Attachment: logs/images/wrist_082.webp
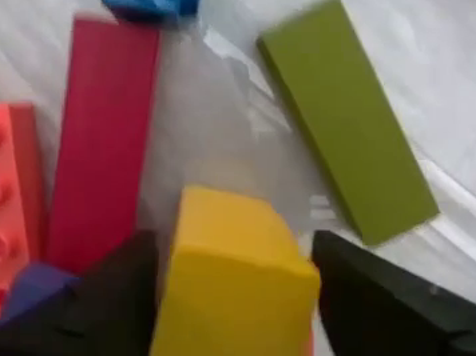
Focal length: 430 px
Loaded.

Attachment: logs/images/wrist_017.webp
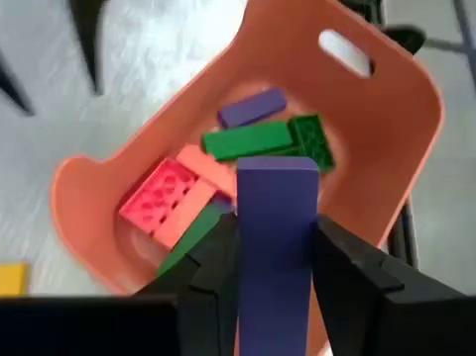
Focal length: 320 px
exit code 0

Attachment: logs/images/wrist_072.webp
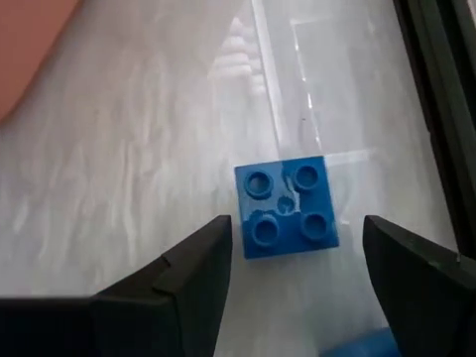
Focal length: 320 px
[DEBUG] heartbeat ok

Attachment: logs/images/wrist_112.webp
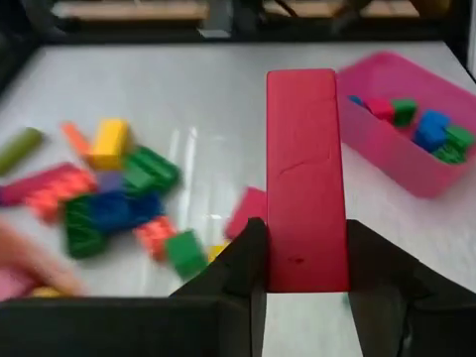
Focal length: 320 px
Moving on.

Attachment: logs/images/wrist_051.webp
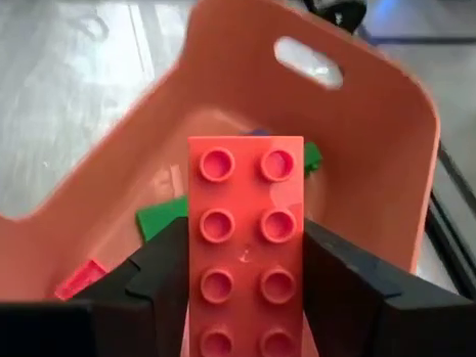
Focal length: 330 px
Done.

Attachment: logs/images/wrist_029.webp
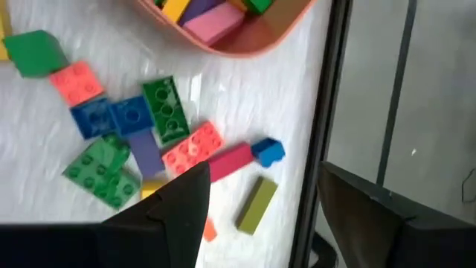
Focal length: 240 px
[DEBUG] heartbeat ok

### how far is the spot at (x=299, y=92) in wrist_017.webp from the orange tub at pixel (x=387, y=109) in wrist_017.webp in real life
My estimate is 0.100 m.

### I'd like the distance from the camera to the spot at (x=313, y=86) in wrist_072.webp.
About 0.137 m from the camera.

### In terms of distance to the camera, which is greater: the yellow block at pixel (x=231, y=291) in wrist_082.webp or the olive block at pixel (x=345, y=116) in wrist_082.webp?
The olive block is more distant.

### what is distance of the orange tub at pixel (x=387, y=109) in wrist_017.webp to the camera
0.304 m from the camera.

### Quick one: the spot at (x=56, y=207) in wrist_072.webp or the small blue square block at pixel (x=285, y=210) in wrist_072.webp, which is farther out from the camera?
The spot at (x=56, y=207) in wrist_072.webp lies farther out.

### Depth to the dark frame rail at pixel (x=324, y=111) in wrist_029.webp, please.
About 0.319 m from the camera.

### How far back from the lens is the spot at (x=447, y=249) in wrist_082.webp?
Maybe 0.153 m.

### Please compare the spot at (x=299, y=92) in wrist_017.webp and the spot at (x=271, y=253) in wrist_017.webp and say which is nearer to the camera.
It looks like the spot at (x=271, y=253) in wrist_017.webp is nearer.

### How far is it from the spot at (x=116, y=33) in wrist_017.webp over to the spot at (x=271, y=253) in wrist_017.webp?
Just about 0.357 m.

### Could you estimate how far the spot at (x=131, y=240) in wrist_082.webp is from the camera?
Looks like 0.094 m.

